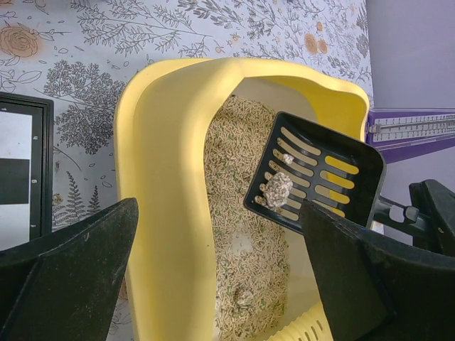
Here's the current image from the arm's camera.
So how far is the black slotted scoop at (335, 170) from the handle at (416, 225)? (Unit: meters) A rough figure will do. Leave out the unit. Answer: 0.08
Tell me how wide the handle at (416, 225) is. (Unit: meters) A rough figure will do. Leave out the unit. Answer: 0.02
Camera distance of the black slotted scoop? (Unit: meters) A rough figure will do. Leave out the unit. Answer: 0.26
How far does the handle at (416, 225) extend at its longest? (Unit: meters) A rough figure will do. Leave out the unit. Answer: 0.05
